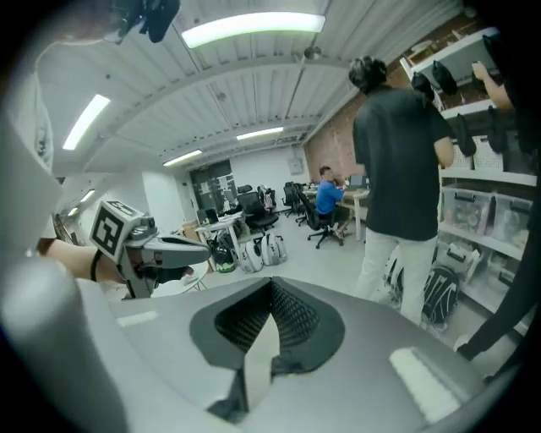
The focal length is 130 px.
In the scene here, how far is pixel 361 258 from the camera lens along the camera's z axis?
56.09 inches

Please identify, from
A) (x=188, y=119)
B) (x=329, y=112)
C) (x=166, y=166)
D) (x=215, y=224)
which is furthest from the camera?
(x=166, y=166)

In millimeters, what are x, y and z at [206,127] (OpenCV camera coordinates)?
(-1567, -2102, 2534)

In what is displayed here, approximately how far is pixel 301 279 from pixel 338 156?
2.890 metres

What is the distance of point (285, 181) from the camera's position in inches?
188.31

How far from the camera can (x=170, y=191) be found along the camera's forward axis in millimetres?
3441

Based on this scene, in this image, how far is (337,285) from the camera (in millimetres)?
1146

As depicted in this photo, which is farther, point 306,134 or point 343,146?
point 306,134

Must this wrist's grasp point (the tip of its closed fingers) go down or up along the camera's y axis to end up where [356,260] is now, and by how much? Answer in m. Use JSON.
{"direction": "down", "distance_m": 0.552}

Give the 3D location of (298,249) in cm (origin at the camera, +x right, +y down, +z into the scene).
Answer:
(46.8, 60.0, 211.8)

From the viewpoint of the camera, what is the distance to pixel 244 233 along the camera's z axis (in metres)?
3.338

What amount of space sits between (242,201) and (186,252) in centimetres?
239.9

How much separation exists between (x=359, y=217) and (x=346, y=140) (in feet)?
5.702

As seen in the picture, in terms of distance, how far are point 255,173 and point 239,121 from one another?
2125 mm

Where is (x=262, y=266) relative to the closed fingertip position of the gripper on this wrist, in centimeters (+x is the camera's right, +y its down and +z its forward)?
(-12.9, 73.6, 171.5)

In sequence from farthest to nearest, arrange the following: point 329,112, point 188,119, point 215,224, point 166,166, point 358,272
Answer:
point 166,166 → point 329,112 → point 188,119 → point 215,224 → point 358,272

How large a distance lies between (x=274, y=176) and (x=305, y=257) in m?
3.591

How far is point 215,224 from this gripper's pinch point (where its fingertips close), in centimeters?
183.3

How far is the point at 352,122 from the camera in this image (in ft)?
6.272

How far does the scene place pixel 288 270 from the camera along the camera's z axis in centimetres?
161.6

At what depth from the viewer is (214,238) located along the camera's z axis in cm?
247.0

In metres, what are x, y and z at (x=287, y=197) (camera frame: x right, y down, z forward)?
(0.573, -0.588, 4.433)

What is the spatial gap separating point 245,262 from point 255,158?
3.958 metres

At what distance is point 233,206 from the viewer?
296.9cm

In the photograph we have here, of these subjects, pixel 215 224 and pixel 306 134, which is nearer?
pixel 215 224

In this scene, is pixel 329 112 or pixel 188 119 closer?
pixel 188 119

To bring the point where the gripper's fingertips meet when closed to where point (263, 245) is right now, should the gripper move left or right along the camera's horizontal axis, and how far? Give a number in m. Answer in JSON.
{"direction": "left", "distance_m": 0.110}
